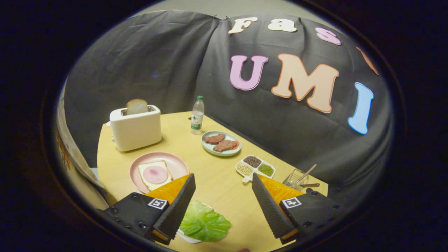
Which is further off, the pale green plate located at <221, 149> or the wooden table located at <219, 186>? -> the pale green plate
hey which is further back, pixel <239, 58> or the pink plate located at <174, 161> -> pixel <239, 58>
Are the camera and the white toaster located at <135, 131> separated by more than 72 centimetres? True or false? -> false
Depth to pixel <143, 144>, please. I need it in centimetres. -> 39.1 centimetres
